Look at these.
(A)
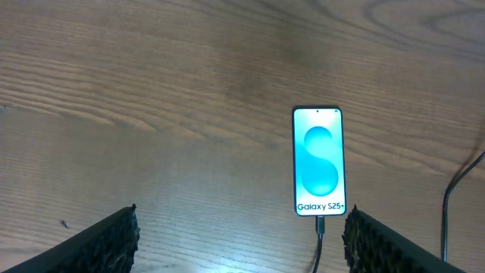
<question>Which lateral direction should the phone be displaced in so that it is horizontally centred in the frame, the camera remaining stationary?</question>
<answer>left</answer>
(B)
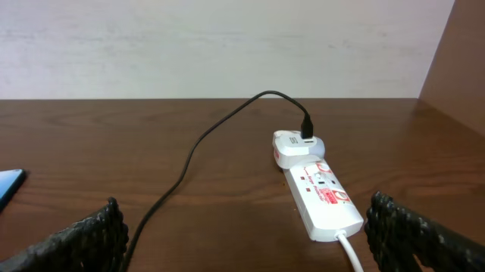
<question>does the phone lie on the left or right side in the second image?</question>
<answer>left</answer>
